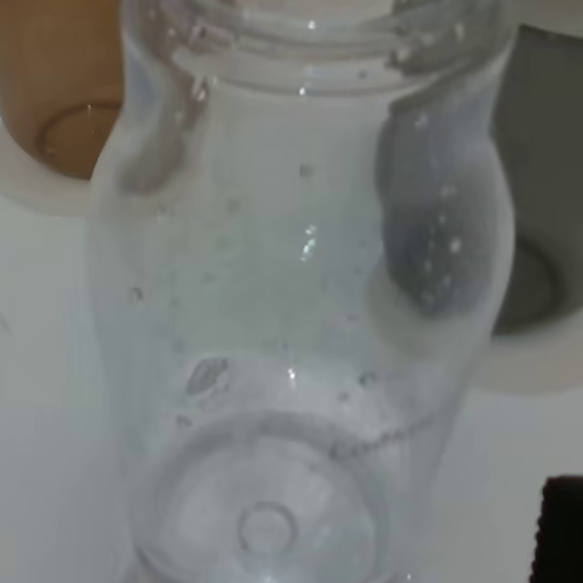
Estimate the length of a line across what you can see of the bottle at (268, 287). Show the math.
True size ≈ 12.2 cm
Endpoints: (91, 287), (505, 287)
Size in the image = 505 - 91 = 414 px
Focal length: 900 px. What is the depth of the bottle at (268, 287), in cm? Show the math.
Distance from the camera = focal length * true size / size in the image = 900 * 12.2 / 414 = 26.5 cm
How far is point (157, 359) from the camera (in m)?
0.25
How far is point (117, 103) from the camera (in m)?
0.33
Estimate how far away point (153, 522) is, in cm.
21.4
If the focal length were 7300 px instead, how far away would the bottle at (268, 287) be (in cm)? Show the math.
Distance from the camera = focal length * true size / size in the image = 7300 * 12.2 / 414 = 215.1 cm
